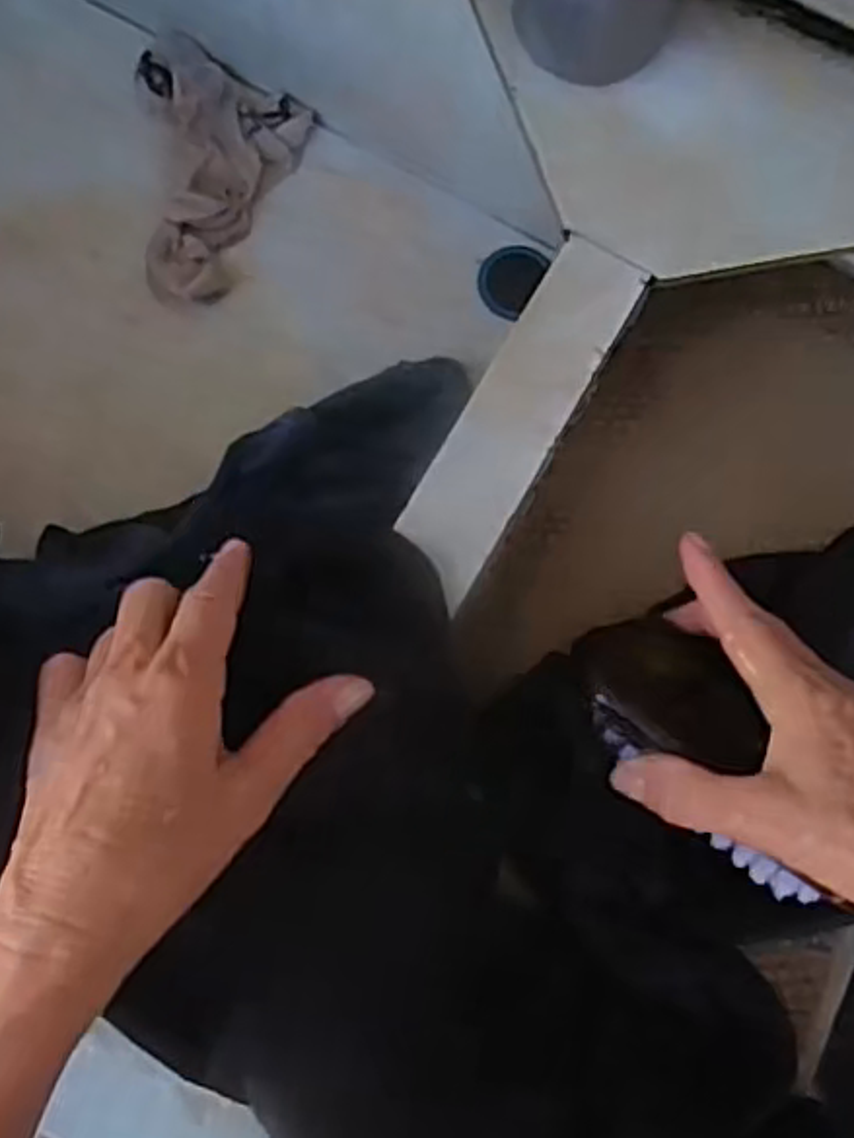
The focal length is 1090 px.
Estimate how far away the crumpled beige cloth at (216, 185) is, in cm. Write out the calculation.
Endpoints: (182, 33), (182, 304)
Real size ≈ 16.9 cm
Size in the image = 304 - 33 = 271 px
Distance = focal length * real size / size in the image = 1090 * 16.9 / 271 = 68.0 cm
